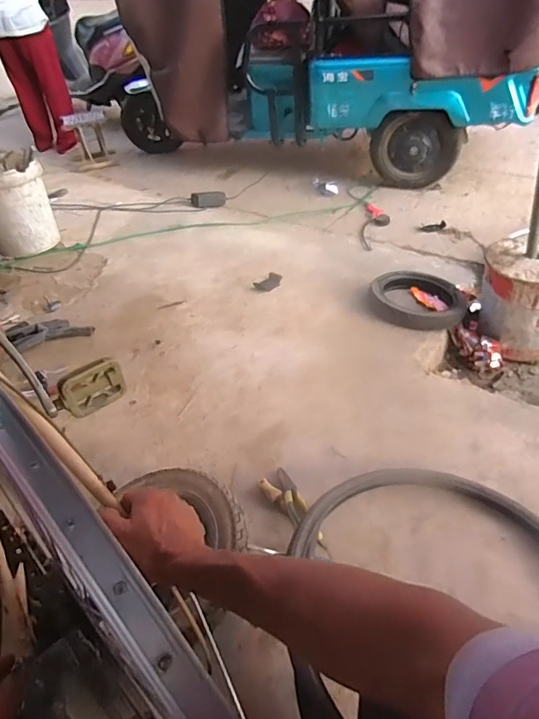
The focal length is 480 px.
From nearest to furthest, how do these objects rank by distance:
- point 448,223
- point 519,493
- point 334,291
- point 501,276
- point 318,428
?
point 519,493
point 318,428
point 501,276
point 334,291
point 448,223

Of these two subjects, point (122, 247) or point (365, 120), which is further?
point (365, 120)

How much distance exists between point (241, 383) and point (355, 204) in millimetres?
1634

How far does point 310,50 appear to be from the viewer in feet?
8.001

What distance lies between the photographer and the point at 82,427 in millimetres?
1263

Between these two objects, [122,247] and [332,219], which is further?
[332,219]

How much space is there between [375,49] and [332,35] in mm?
227

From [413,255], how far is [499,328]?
0.681m

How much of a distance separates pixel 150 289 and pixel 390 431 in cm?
109.2

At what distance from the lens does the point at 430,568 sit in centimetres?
95.0

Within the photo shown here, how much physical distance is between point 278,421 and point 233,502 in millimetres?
350

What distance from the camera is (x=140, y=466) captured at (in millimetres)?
1184

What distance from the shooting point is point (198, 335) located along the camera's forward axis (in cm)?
159.6

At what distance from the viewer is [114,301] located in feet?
5.933

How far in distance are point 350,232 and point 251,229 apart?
50.6 centimetres

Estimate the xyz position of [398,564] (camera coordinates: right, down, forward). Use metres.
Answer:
(0.260, 0.414, 0.971)

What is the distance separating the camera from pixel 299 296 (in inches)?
71.59

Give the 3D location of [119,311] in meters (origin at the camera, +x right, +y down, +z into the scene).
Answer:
(-0.557, -0.178, 1.750)

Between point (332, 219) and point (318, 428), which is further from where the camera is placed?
point (332, 219)

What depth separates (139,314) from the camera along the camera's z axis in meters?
1.723

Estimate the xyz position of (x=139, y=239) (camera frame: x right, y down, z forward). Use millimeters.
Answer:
(-597, -548, 2167)

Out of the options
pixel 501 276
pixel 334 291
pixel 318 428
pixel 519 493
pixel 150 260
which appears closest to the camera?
pixel 519 493

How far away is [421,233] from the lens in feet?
7.838
